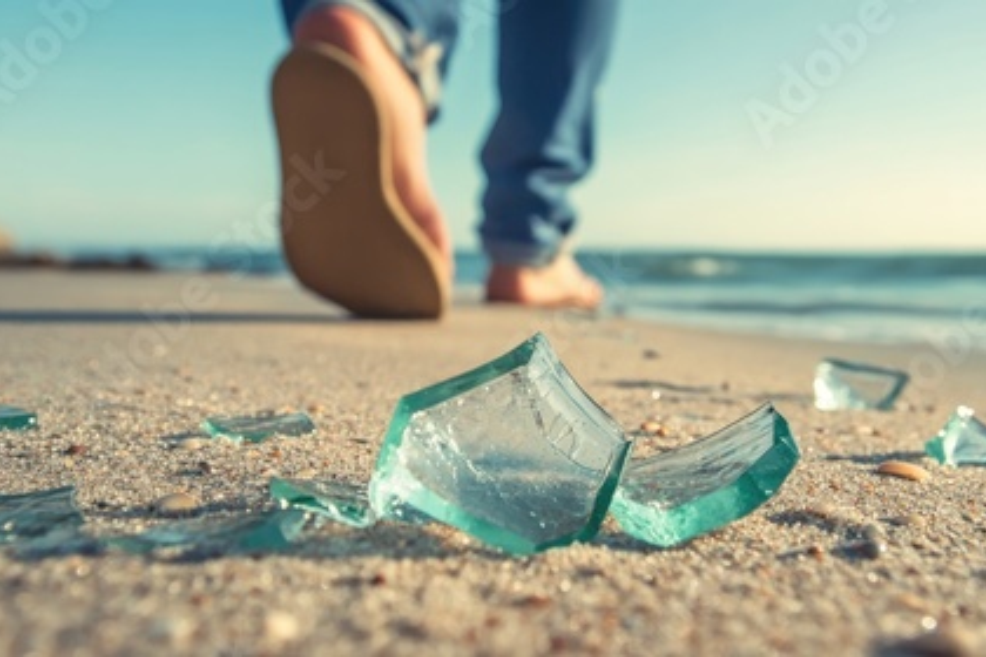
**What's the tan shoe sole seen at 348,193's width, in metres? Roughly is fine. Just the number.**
0.10

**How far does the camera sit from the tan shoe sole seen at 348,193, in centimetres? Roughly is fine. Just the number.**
116

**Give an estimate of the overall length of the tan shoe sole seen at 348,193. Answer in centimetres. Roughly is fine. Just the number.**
25

